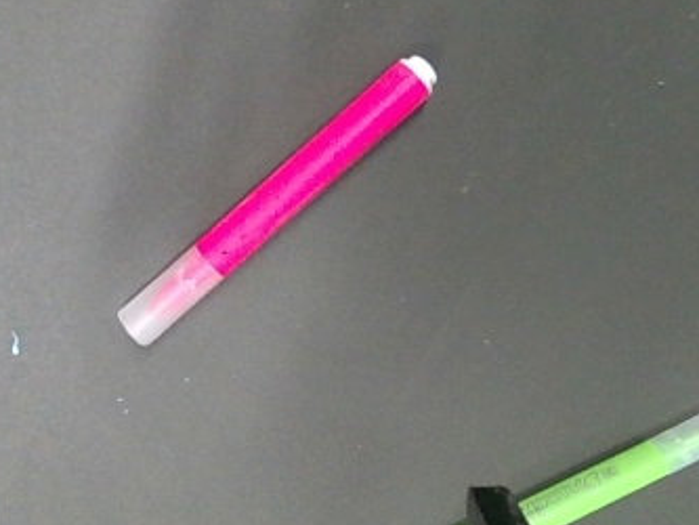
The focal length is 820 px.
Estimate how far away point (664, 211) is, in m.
0.305
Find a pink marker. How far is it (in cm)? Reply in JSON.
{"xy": [401, 89], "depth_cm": 26.5}
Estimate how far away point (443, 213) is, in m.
0.290
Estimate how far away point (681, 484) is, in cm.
33.7
